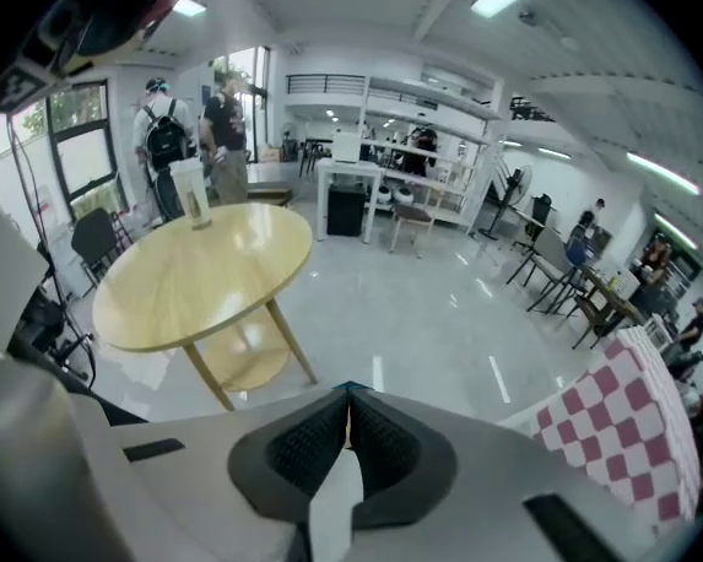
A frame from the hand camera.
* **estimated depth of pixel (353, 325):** 3.9 feet.
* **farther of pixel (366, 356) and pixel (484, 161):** Pixel (484, 161).
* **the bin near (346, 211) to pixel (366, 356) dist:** 5.0 feet.
